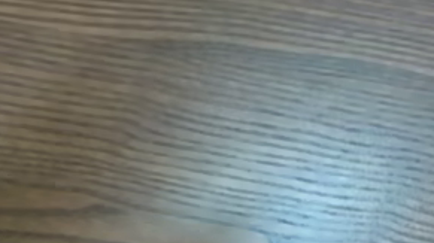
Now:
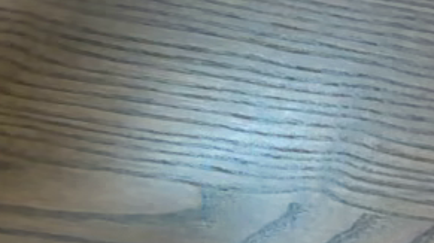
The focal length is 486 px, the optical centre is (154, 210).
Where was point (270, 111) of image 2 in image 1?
[328, 176]
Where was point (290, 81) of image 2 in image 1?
[344, 153]
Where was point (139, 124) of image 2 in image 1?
[220, 183]
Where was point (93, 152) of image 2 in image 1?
[183, 204]
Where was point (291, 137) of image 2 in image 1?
[345, 198]
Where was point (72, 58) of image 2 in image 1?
[170, 131]
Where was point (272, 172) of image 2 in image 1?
[328, 225]
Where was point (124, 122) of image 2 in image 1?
[209, 181]
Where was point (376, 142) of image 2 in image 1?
[418, 204]
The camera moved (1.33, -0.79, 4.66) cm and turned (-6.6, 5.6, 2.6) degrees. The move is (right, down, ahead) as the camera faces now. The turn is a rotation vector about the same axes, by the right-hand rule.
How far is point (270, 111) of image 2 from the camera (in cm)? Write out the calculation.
In image 1: (328, 176)
Lens distortion: small
Without the rotation = (328, 176) rotated by (6.6, -5.6, -2.6) degrees = (275, 114)
Parallax in x = 275 - 270 = 5 px, too small to triangulate
Estimated depth ≈ 18.6 cm
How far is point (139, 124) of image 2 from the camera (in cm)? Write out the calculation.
In image 1: (220, 183)
Lens distortion: small
Without the rotation = (220, 183) rotated by (6.6, -5.6, -2.6) degrees = (170, 125)
Parallax in x = 170 - 139 = 31 px
Pixels from centre = 170 - 154 = 16 px
Depth = (focal length * move right - pixels from centre * move ahead) / parallax = (486 * 1.33 - 16 * 4.66) / 31 = (646.38 - 74.56) / 31 = 571.82 / 31 = 18.4 cm
